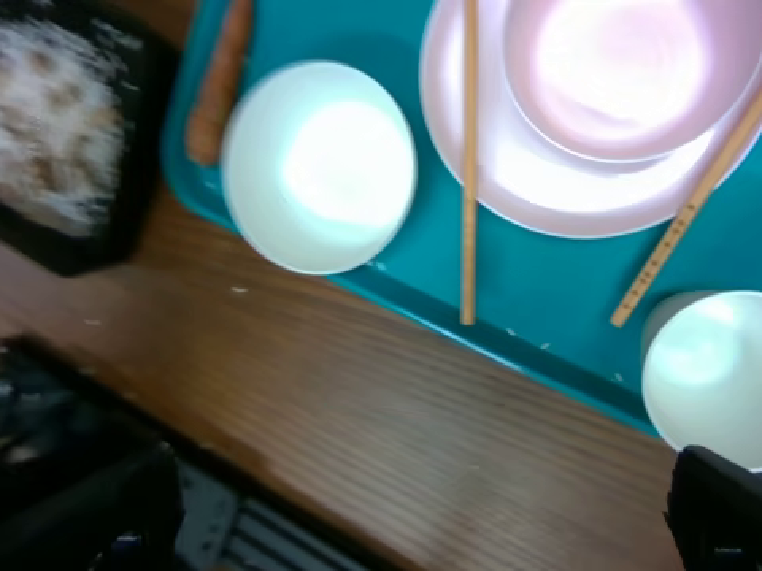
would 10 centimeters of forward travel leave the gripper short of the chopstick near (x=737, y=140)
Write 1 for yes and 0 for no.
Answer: 1
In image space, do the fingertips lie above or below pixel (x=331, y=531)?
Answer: Above.
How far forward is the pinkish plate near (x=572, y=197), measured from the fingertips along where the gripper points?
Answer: 8.7 inches.
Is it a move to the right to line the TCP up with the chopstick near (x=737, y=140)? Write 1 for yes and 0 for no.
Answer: 1
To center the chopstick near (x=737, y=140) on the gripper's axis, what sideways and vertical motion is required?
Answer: Right by 6.0 inches / up by 1.2 inches.
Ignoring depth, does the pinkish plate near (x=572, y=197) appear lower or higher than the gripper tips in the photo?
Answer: Higher.
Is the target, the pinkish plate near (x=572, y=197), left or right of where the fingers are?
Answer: Right.
